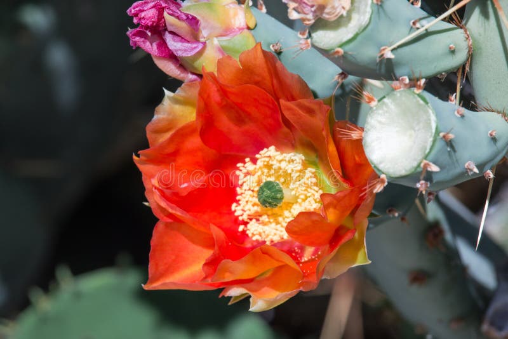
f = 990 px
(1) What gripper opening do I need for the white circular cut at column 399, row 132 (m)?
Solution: 0.021 metres
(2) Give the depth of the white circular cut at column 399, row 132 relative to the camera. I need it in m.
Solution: 0.242 metres
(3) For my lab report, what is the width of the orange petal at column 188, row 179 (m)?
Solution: 0.024 metres
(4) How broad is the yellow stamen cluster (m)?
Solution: 0.028 metres
